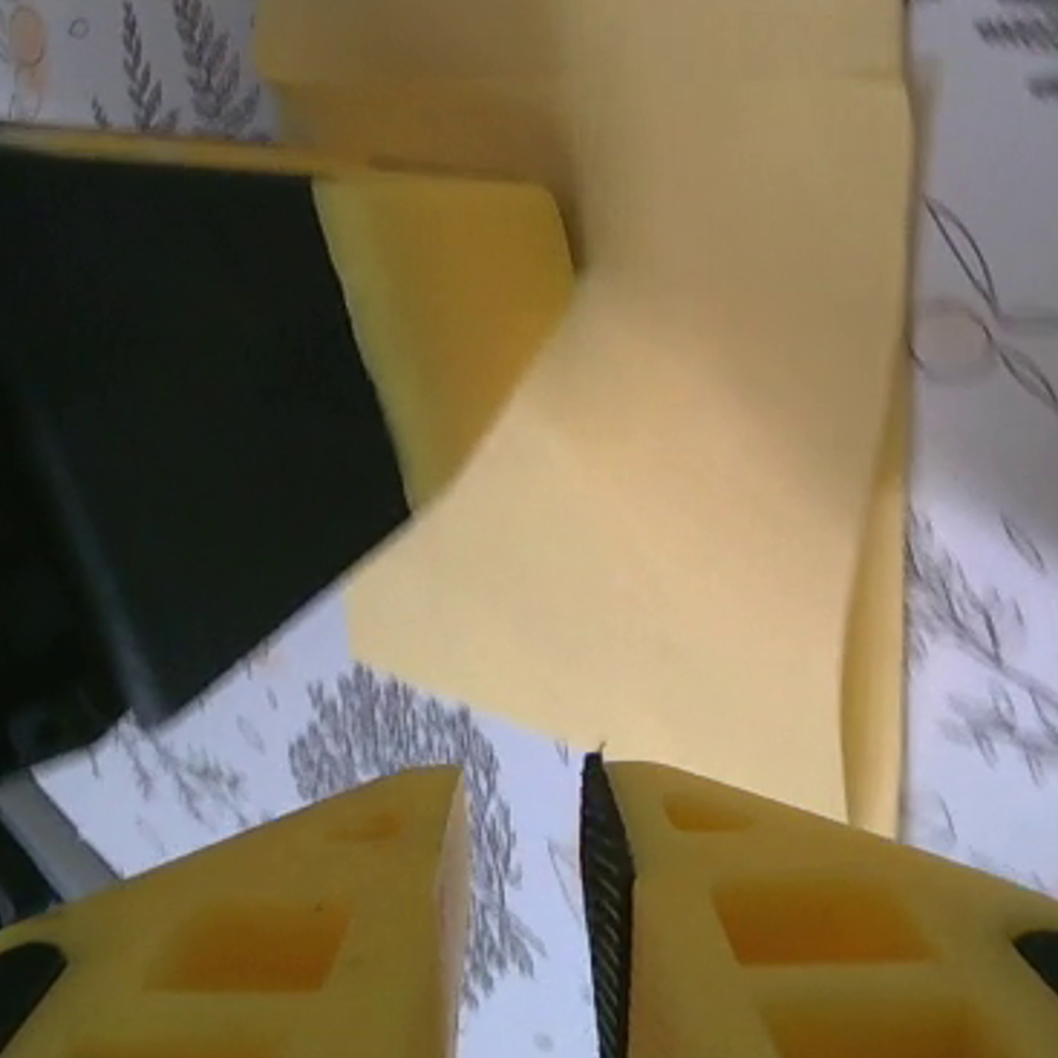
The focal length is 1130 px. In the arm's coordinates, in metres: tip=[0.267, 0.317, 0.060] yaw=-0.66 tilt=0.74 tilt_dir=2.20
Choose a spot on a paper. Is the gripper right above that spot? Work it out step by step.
Paper: at (710, 439)
Going straight down, the gripper lands at: (811, 607)
Error right in the picture: about -0.013 m
Error up in the picture: about 0.017 m
Picture right, in the arm's axes = (cos(yaw), sin(yaw)) = (cos(-0.66), sin(-0.66)) = (0.790, -0.613)
Picture up, in the arm's axes = (-sin(yaw), cos(yaw)) = (0.613, 0.790)
Move = error right * picture right + error up * picture up = -0.013 * (0.790, -0.613) + 0.017 * (0.613, 0.790) = (0.000, 0.021) m
New position = tip + move = (0.267, 0.317) + (0.000, 0.021) = (0.267, 0.338) m
Length of the move = sqrt(0.000^2 + 0.021^2) = 0.021 m
Lined up (within 0.02 m)? 0.021 >= 0.02, so no
